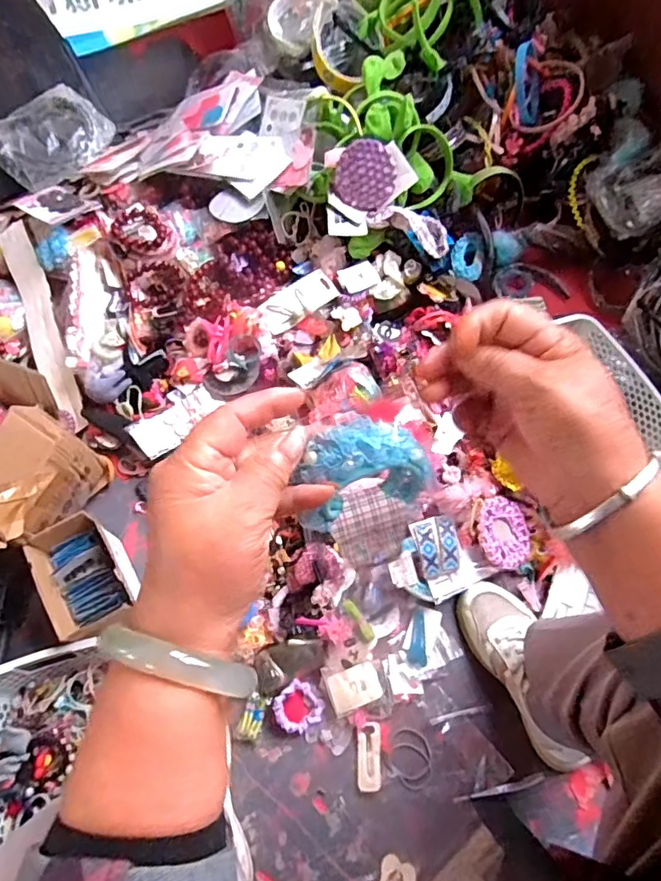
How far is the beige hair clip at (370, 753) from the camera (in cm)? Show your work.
Endpoints: (369, 722), (369, 793)
True size ≈ 9.0 cm
Size in pixels = 793 - 722 = 71 px
Focal length ≈ 550 px
Depth = focal length × true size / size in pixels = 550 × 9.0 / 71 = 69.7 cm
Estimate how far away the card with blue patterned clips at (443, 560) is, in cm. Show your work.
Endpoints: (438, 516), (438, 604)
True size ≈ 12.1 cm
Size in pixels = 604 - 516 = 88 px
Depth = focal length × true size / size in pixels = 550 × 12.1 / 88 = 75.6 cm
